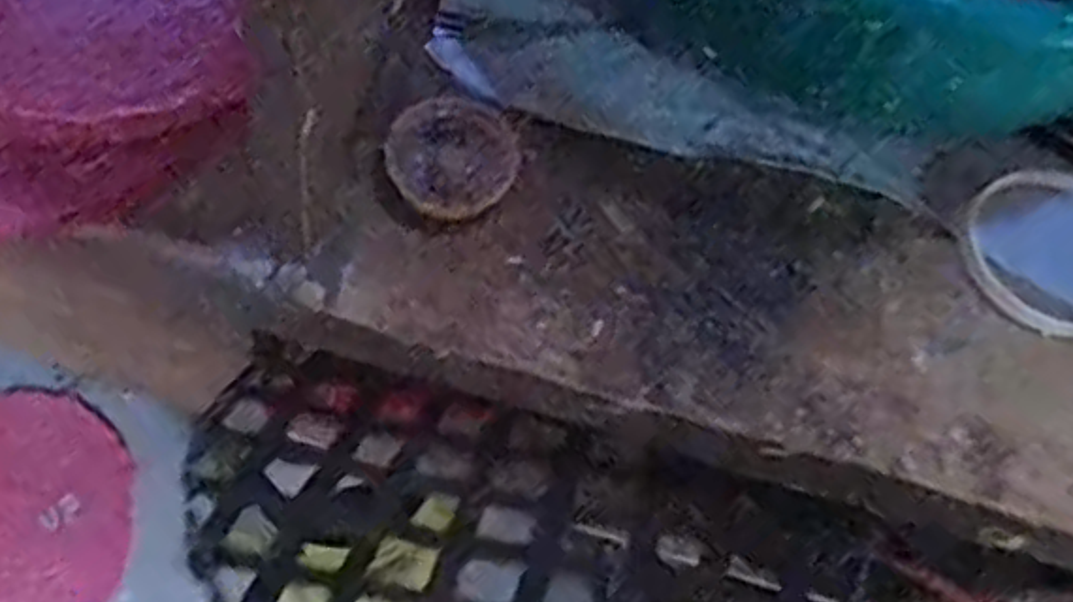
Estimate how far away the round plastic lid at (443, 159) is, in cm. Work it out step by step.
Endpoints: (383, 159), (523, 159)
Actual span ~ 6.9 cm
Span in pixels = 523 - 383 = 140 px
Focal length ~ 1110 px
Depth = focal length * actual span / span in pixels = 1110 * 6.9 / 140 = 54.7 cm
